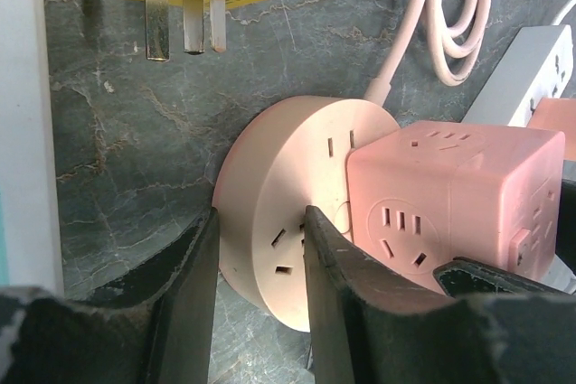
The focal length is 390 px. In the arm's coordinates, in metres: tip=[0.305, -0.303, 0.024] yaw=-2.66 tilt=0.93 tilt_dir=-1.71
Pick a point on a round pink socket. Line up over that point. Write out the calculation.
Round pink socket: at (283, 176)
Going straight down, the gripper lands at: (260, 217)
Error right in the image ≈ 0.003 m
Error up in the image ≈ 0.016 m
Image right, in the arm's axes = (cos(yaw), sin(yaw)) = (cos(-2.66), sin(-2.66)) = (-0.886, -0.463)
Image up, in the arm's axes = (-sin(yaw), cos(yaw)) = (0.463, -0.886)
Move = error right × image right + error up × image up = 0.003 × (-0.886, -0.463) + 0.016 × (0.463, -0.886) = (0.005, -0.016) m
Goal = tip + move = (0.305, -0.303) + (0.005, -0.016) = (0.310, -0.319) m
Distance to move = √(0.005² + (-0.016)²) = 0.017 m
Already lined up (within 0.02 m)? 0.017 < 0.02, so yes
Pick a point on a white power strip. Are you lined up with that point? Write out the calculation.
White power strip: at (25, 86)
Going straight down, the gripper lands at: (260, 217)
Error right in the image ≈ -0.074 m
Error up in the image ≈ 0.048 m
Image right, in the arm's axes = (cos(yaw), sin(yaw)) = (cos(-2.66), sin(-2.66)) = (-0.886, -0.463)
Image up, in the arm's axes = (-sin(yaw), cos(yaw)) = (0.463, -0.886)
Move = error right × image right + error up × image up = -0.074 × (-0.886, -0.463) + 0.048 × (0.463, -0.886) = (0.088, -0.008) m
Goal = tip + move = (0.305, -0.303) + (0.088, -0.008) = (0.393, -0.311) m
Distance to move = √(0.088² + (-0.008)²) = 0.088 m
Lined up (within 0.02 m)? 0.088 ≥ 0.02, so no
